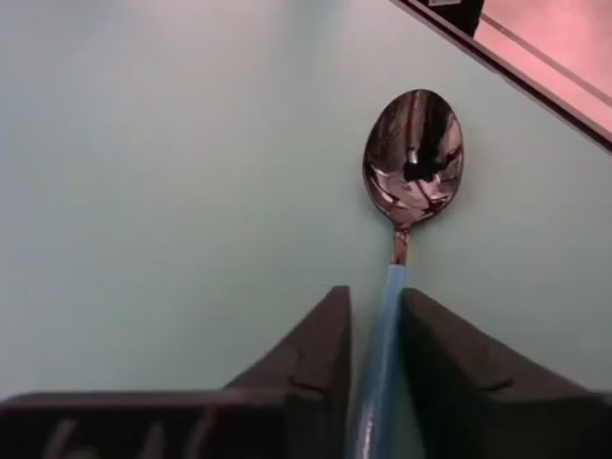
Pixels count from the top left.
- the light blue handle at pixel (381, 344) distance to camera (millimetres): 89
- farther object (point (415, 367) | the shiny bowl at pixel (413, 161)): shiny bowl at pixel (413, 161)
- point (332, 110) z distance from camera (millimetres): 155
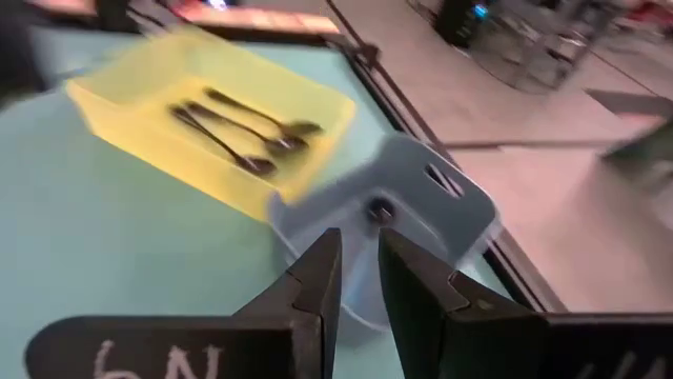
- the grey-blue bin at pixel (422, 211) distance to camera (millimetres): 396
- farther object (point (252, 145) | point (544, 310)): point (252, 145)
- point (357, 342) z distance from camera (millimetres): 282
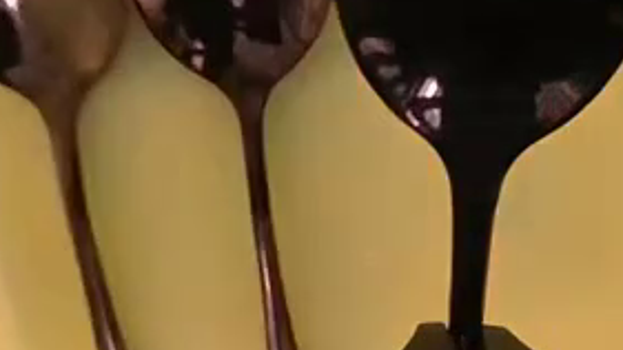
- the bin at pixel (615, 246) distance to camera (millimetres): 161
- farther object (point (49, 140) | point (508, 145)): point (49, 140)
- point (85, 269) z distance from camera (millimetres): 159
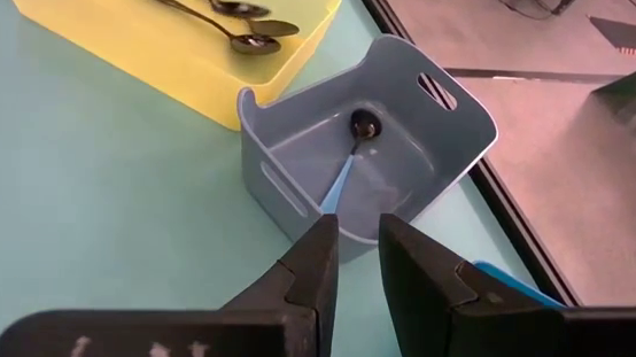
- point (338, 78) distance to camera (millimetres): 337
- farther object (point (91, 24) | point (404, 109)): point (404, 109)
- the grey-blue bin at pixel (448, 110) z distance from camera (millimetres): 351
